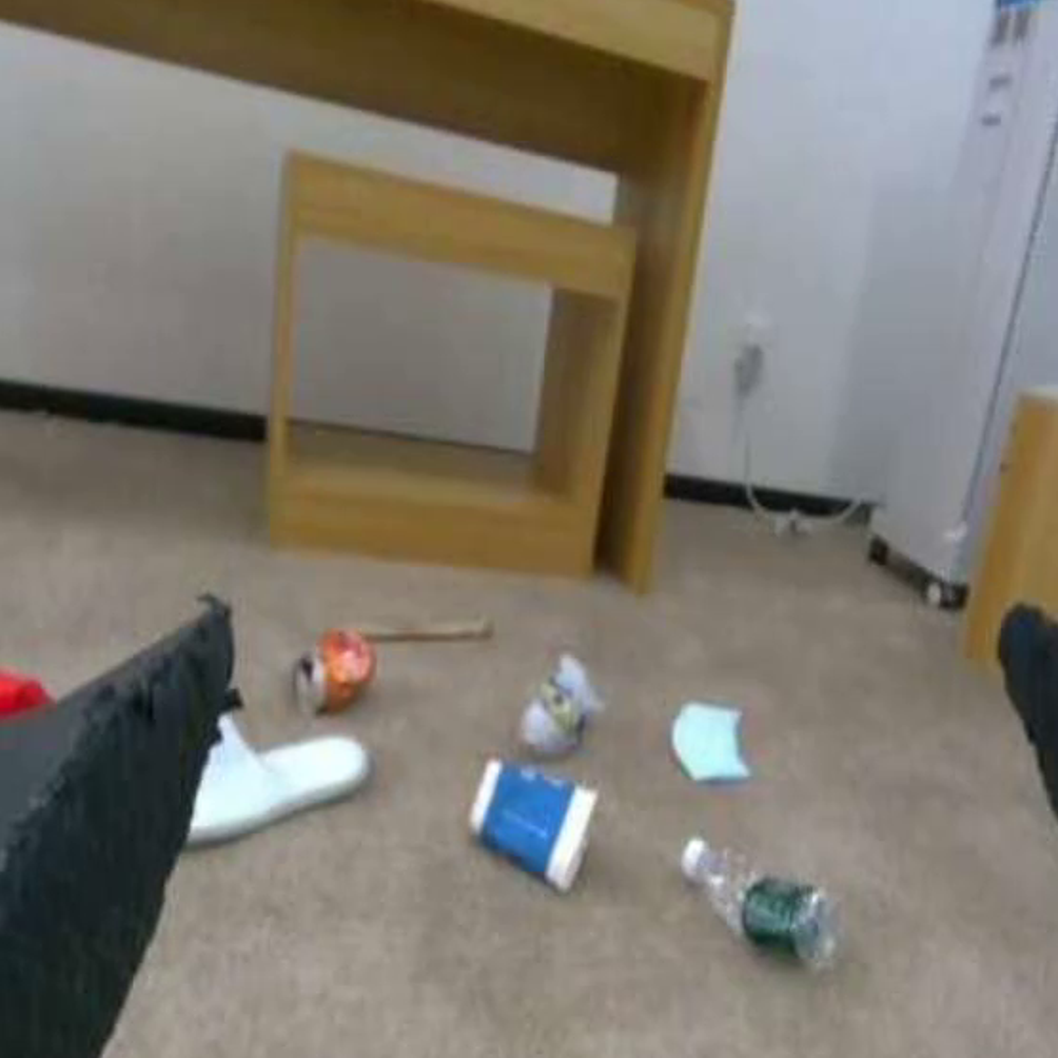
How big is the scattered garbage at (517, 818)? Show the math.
Real size ≈ 12.3 cm
Endpoints: (472, 804), (587, 842)
Size in pixels = √((587 - 472)² + (842 - 804)²) = 121 px
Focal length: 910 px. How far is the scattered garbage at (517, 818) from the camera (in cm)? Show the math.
Depth = focal length · real size / size in pixels = 910 · 12.3 / 121 = 92.5 cm
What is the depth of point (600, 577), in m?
1.730
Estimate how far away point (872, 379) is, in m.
2.459
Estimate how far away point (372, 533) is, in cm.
156.6
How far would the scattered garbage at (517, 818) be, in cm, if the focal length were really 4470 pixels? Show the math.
Depth = focal length · real size / size in pixels = 4470 · 12.3 / 121 = 454.4 cm
